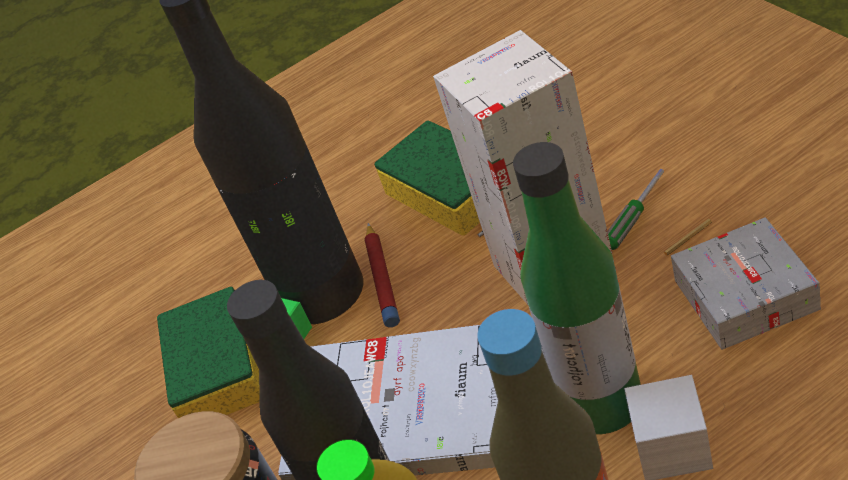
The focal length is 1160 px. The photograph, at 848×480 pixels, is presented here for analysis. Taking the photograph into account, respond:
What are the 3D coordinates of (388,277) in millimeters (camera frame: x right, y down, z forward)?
(-30, 31, 967)

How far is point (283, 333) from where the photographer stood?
0.664m

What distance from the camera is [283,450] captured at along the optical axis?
715 mm

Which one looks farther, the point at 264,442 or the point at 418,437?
the point at 264,442

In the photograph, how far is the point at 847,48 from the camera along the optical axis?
3.392 ft

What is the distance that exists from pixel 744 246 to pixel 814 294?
0.063 m

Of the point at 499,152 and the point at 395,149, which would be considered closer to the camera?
the point at 499,152

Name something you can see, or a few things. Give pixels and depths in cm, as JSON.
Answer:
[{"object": "box", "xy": [505, 120], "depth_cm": 78.3}, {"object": "screwdriver", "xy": [629, 215], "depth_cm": 93.7}]

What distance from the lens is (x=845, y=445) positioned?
754mm

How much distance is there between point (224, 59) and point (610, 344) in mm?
332

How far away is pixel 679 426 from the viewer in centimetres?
74.3

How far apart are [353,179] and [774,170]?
379 millimetres

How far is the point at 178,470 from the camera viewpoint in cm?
72.6

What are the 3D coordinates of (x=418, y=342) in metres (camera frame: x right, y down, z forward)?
(-0.004, 0.079, 0.892)

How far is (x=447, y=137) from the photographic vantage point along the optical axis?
1031 mm

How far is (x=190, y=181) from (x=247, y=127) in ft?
1.109

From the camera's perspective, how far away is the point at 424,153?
102.4 centimetres

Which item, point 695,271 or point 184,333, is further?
point 184,333
